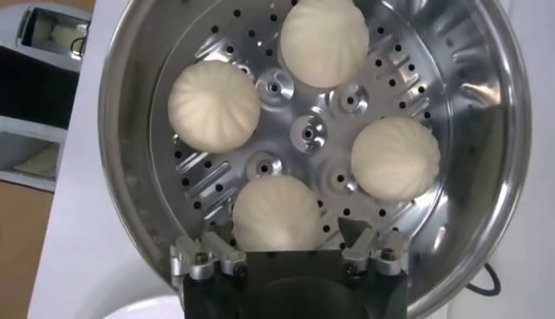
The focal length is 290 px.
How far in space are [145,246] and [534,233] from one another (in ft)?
1.793

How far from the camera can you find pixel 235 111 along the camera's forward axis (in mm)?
218

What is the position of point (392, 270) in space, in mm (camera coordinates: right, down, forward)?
(59, 57, 151)

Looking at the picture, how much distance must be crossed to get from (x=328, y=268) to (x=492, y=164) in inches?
6.36

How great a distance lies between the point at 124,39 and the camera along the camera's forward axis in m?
0.181

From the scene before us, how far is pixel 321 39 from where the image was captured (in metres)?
0.223

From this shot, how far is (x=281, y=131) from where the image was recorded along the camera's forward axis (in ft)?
0.865

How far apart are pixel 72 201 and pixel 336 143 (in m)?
0.359

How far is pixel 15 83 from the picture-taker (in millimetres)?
692

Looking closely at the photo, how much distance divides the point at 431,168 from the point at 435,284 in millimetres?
90

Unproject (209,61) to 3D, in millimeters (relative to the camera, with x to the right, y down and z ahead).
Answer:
(-57, -80, 228)

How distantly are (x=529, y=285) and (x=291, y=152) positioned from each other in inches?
17.88

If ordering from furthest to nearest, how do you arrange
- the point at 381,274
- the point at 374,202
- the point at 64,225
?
the point at 64,225 → the point at 374,202 → the point at 381,274

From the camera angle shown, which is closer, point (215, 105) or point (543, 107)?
point (215, 105)

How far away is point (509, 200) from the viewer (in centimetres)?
21.1

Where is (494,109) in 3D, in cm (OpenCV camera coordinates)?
(16.6, -4.1, 22.1)

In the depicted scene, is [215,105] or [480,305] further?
[480,305]

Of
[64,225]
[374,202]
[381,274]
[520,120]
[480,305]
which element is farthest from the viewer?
[480,305]

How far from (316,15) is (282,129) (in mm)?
97

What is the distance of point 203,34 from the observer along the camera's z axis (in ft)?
0.819

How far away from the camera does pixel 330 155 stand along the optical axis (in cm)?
27.0

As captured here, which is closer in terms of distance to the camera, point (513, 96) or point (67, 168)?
point (513, 96)

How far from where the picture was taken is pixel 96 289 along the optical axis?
1.262 ft
